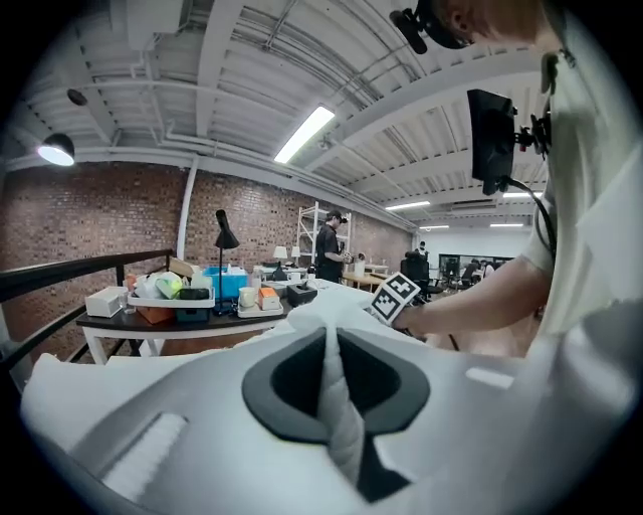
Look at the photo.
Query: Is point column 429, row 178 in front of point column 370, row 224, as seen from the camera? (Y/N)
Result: Y
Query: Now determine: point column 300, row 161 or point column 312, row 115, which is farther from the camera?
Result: point column 300, row 161
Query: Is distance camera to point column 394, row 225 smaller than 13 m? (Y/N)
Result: Y
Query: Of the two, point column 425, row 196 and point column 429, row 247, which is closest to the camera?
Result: point column 425, row 196
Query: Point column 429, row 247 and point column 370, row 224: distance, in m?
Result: 3.04 m
